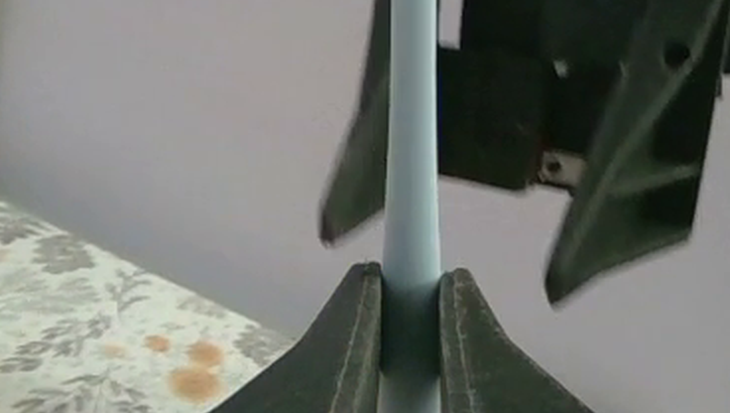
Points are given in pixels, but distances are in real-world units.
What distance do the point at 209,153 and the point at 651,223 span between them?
2.026 ft

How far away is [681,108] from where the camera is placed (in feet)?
0.871

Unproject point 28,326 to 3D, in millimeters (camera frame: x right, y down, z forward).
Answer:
(-260, 93, 685)

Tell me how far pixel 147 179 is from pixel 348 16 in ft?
0.877

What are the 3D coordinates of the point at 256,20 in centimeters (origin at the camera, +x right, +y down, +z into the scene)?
(-9.7, -17.0, 78.1)

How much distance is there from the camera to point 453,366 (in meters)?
0.100

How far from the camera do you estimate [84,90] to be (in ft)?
2.808

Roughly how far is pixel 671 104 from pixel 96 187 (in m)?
0.719

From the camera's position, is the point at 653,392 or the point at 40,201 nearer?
the point at 653,392

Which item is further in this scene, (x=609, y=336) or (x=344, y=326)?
(x=609, y=336)

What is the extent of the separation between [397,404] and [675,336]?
678 mm

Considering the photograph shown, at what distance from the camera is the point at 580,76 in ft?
0.987

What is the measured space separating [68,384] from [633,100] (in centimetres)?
51.7

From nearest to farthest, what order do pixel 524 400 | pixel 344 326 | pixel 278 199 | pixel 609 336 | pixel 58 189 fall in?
pixel 524 400, pixel 344 326, pixel 609 336, pixel 278 199, pixel 58 189

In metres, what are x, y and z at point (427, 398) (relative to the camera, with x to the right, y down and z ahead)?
(0.009, 0.028, 0.126)

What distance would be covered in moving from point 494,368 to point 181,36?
0.756 meters

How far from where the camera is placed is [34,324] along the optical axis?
2.254ft

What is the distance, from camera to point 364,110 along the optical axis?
11.09 inches

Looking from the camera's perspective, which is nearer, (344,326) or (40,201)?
(344,326)

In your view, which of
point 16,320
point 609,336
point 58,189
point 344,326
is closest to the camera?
point 344,326

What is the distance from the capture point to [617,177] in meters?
0.240

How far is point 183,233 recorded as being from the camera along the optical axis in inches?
34.09

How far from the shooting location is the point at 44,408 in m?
0.610
